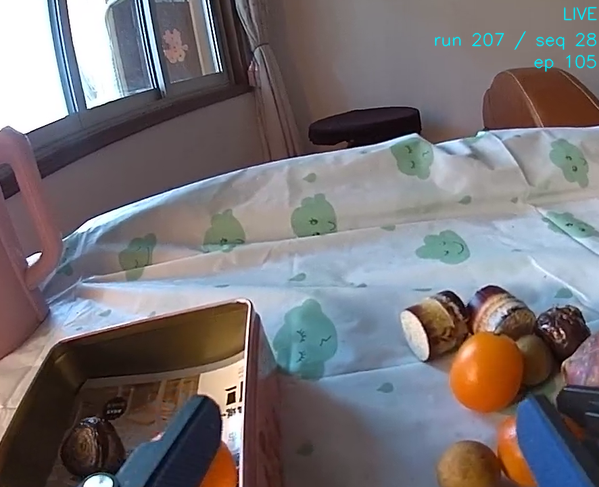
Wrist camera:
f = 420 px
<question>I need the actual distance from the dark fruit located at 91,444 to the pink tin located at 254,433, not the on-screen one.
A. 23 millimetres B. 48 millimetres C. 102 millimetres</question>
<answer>C</answer>
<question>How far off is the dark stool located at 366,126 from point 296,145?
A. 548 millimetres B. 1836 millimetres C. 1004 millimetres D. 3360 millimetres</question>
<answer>A</answer>
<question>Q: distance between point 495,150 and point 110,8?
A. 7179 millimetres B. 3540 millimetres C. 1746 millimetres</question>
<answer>C</answer>
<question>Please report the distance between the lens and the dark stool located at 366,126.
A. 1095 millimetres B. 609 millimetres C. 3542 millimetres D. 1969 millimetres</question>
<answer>D</answer>
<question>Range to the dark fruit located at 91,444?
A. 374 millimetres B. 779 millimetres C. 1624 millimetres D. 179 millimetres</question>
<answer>D</answer>
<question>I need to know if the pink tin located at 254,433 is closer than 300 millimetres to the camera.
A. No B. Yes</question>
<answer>B</answer>
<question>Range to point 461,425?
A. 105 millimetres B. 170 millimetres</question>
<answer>B</answer>
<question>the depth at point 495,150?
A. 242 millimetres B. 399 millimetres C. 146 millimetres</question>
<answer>B</answer>
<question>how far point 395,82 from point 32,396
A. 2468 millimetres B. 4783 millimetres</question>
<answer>A</answer>
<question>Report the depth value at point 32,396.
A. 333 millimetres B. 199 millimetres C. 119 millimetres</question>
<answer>B</answer>
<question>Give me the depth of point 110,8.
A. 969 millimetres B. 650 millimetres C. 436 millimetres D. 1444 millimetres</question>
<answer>D</answer>
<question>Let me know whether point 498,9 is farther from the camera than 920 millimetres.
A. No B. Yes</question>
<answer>B</answer>
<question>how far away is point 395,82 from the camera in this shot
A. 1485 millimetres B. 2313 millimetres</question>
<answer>B</answer>
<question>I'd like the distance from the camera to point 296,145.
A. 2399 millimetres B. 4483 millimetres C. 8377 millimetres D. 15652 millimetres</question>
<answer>A</answer>
